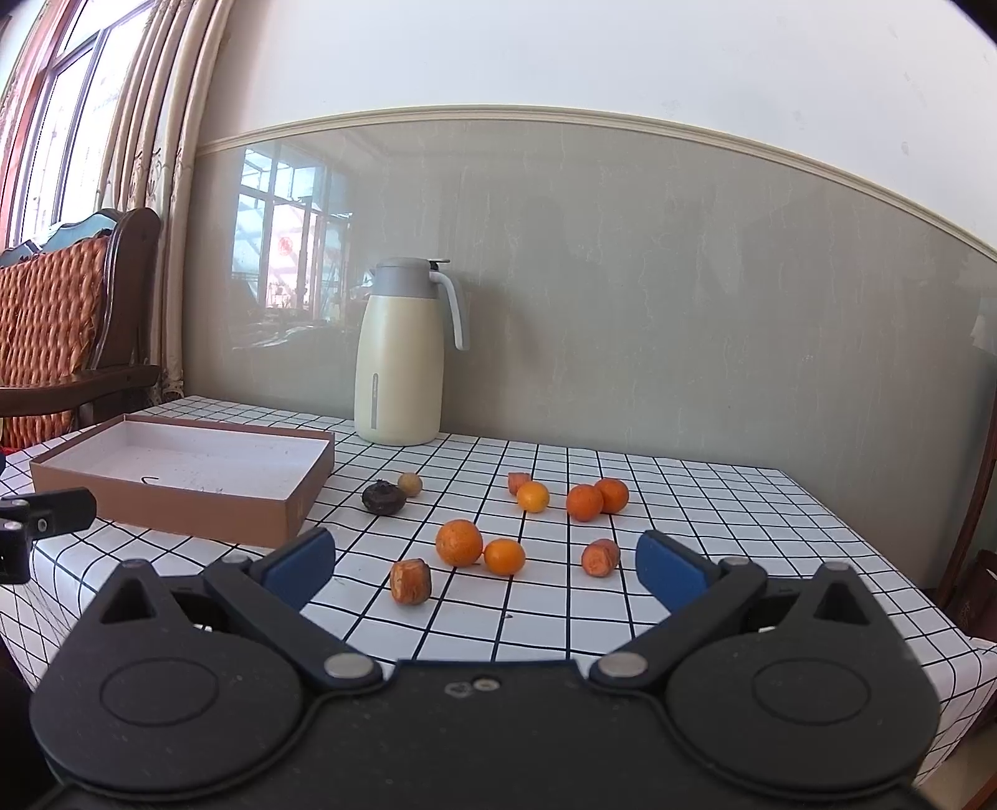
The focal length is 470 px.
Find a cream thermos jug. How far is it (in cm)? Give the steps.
Position in the image: (399, 356)
Endpoints: (404, 444), (421, 258)
Size in pixels = √((421 - 404)² + (444 - 258)²) = 187 px
True size ≈ 27.2 cm
Depth = focal length · true size / size in pixels = 470 · 27.2 / 187 = 68.4 cm
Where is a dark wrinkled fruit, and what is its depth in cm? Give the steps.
Position in the image: (382, 499)
Endpoints: (370, 485), (396, 512)
Size in pixels = √((396 - 370)² + (512 - 485)²) = 37 px
True size ≈ 3.8 cm
Depth = focal length · true size / size in pixels = 470 · 3.8 / 37 = 48.3 cm
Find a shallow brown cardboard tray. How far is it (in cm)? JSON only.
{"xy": [216, 516], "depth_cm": 35.5}
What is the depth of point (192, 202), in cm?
80.1
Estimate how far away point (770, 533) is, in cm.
46.7
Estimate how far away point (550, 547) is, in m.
0.428
